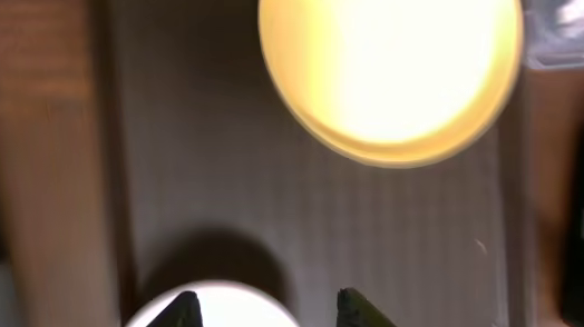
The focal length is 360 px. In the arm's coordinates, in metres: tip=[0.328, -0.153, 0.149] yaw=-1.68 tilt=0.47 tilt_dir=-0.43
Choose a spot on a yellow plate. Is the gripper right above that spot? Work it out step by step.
Yellow plate: at (391, 52)
Going straight down, the gripper lands at: (224, 227)
Gap right in the image: about 0.116 m
Gap up in the image: about 0.122 m
Image right, in the arm's axes = (cos(yaw), sin(yaw)) = (cos(-1.68), sin(-1.68)) = (-0.109, -0.994)
Image up, in the arm's axes = (-sin(yaw), cos(yaw)) = (0.994, -0.109)
Move = gap right * image right + gap up * image up = 0.116 * (-0.109, -0.994) + 0.122 * (0.994, -0.109) = (0.109, -0.129) m
New position = tip + move = (0.328, -0.153) + (0.109, -0.129) = (0.437, -0.282) m
Distance to move = sqrt(0.109^2 + (-0.129)^2) = 0.169 m
Lined up (within 0.02 m)? 0.169 >= 0.02, so no
